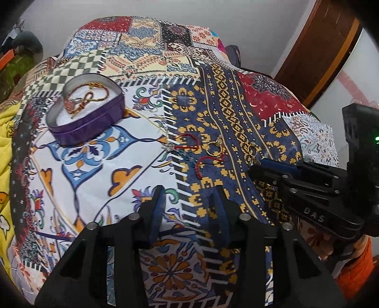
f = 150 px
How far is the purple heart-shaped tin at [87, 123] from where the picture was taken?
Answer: The distance from the camera to the purple heart-shaped tin at [87, 123] is 12.0cm.
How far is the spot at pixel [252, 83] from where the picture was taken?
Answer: The distance from the camera to the spot at pixel [252, 83] is 27.3cm.
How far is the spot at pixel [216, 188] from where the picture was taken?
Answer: The distance from the camera to the spot at pixel [216, 188] is 11.5cm.
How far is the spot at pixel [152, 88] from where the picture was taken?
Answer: The distance from the camera to the spot at pixel [152, 88] is 19.8cm.
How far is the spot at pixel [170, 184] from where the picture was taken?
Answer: The distance from the camera to the spot at pixel [170, 184] is 13.4cm.
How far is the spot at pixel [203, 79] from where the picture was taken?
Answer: The distance from the camera to the spot at pixel [203, 79] is 22.3cm.
